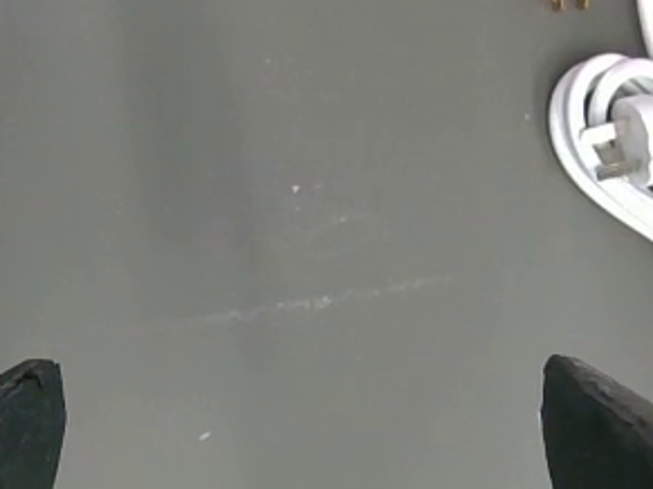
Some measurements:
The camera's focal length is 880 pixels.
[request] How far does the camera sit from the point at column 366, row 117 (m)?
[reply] 0.322 m
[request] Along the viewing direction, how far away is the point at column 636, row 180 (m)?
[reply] 0.348 m
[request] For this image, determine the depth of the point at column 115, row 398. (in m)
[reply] 0.294 m
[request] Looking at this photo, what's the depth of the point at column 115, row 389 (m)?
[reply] 0.293 m
